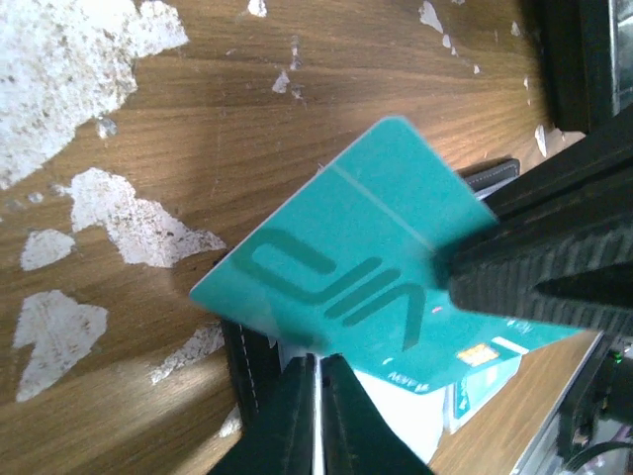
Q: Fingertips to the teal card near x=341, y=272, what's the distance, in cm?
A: Roughly 3.4 centimeters
